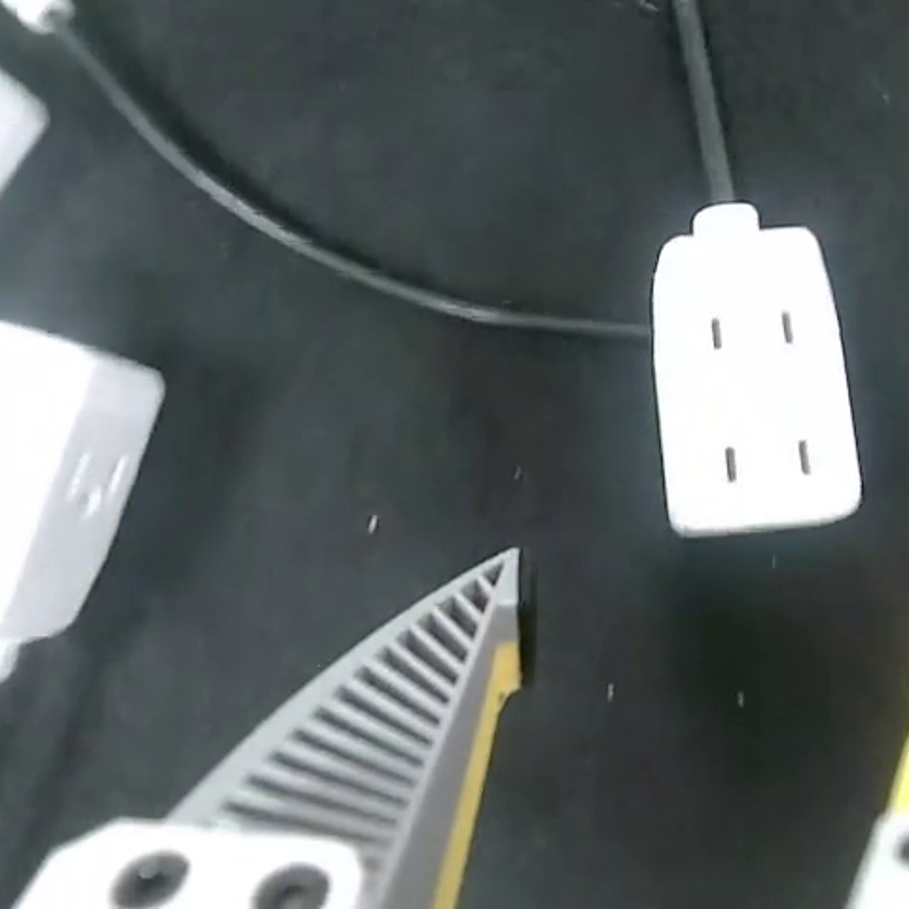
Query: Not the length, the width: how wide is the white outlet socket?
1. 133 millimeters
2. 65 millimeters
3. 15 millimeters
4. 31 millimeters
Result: 4.
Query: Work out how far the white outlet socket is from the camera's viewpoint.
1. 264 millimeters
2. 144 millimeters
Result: 2.
